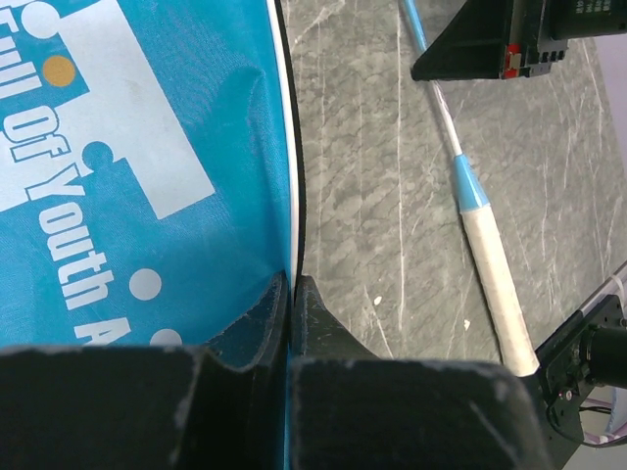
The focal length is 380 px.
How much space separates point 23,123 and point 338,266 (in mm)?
191

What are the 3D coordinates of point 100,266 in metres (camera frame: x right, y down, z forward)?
(-0.080, 0.011, 0.144)

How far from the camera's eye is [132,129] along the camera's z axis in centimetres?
14.4

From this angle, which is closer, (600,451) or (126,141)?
(126,141)

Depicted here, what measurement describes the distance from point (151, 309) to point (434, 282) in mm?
239

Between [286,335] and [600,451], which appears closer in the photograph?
[286,335]

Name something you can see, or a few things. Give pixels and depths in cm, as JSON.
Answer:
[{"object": "handle", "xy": [495, 295], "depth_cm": 34.8}]

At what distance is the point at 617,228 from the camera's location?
1.736 feet

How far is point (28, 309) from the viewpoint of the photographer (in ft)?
0.460

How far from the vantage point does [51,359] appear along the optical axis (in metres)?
0.034

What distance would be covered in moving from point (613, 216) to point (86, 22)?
0.633m

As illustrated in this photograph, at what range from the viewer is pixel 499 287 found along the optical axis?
0.345 meters

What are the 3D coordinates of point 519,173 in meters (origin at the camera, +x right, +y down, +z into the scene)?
(0.220, -0.068, 0.404)

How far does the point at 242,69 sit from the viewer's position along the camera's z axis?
5.64 inches

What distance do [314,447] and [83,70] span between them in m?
0.162

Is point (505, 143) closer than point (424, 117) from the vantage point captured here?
No

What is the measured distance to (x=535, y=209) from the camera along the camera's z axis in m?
0.415

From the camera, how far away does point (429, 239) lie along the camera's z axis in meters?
0.321
